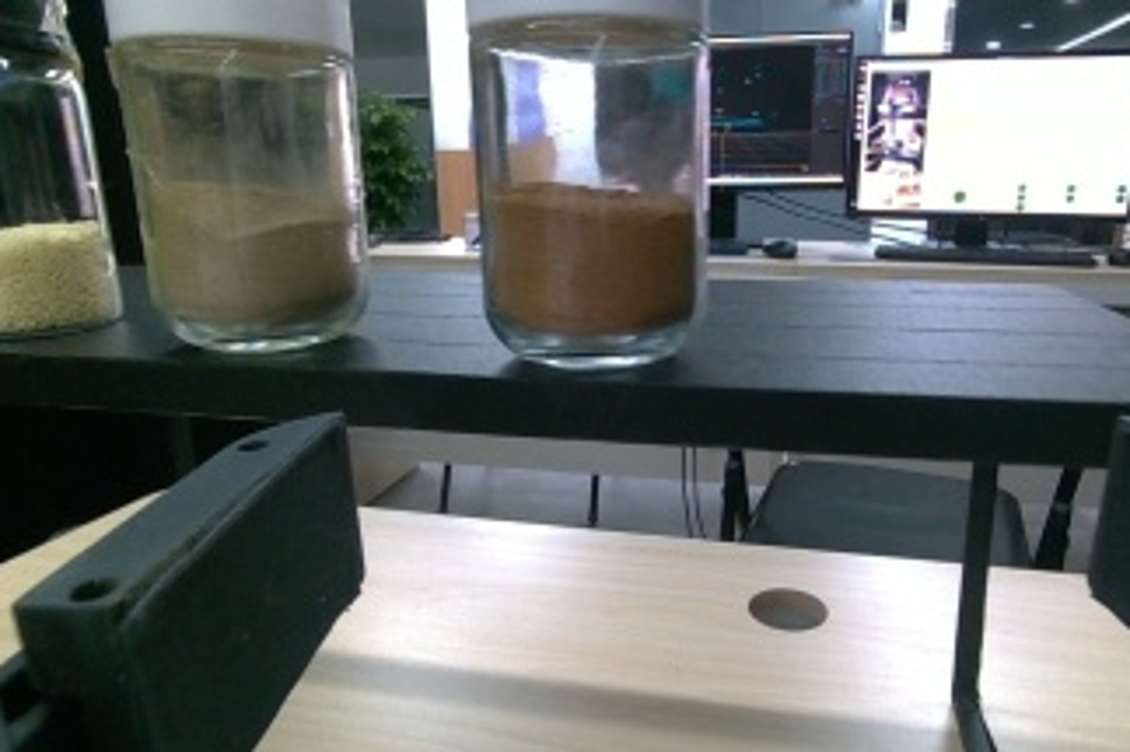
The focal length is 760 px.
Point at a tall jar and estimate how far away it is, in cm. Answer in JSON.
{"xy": [585, 40], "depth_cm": 16.4}
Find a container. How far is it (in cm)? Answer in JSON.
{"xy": [12, 246], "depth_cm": 22.9}
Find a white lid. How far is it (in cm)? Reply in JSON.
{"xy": [652, 5], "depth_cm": 16.5}
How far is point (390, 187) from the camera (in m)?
4.279
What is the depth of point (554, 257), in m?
0.179
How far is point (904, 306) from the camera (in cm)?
28.6
